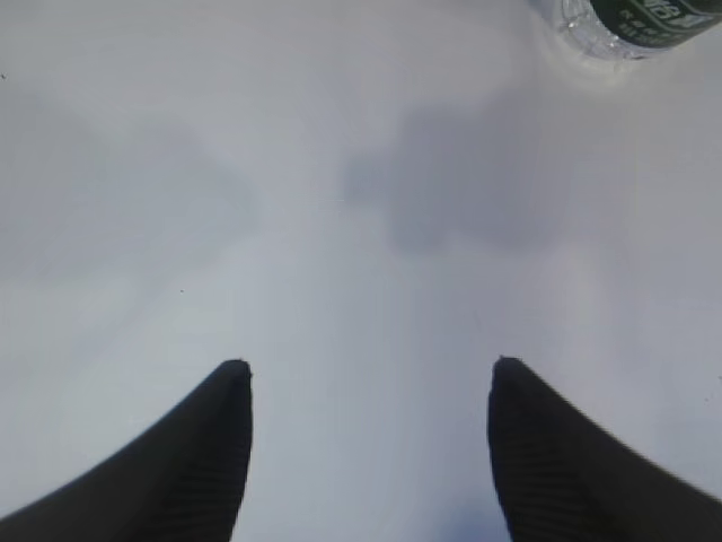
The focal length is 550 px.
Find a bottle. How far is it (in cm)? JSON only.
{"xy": [610, 28], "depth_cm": 22.8}
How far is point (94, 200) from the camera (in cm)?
24.4
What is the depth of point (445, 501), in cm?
26.2
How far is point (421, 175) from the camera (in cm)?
25.4
